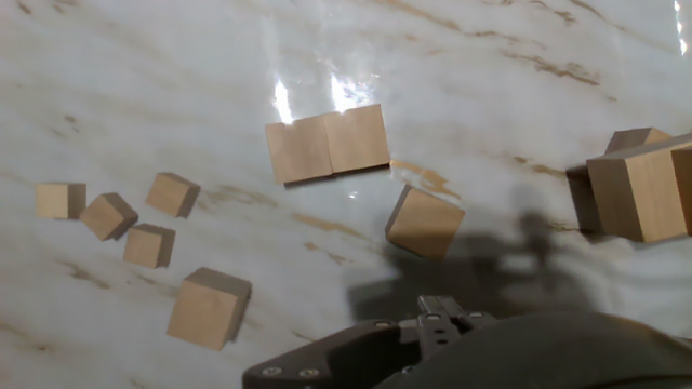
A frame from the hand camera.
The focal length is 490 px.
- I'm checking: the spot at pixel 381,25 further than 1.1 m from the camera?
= no
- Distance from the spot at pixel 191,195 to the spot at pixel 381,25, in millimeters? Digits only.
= 228
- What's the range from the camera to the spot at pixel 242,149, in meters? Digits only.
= 0.450
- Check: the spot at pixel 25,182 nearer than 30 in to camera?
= yes
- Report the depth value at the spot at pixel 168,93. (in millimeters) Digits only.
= 448
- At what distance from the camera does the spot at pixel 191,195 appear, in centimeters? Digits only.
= 44.0
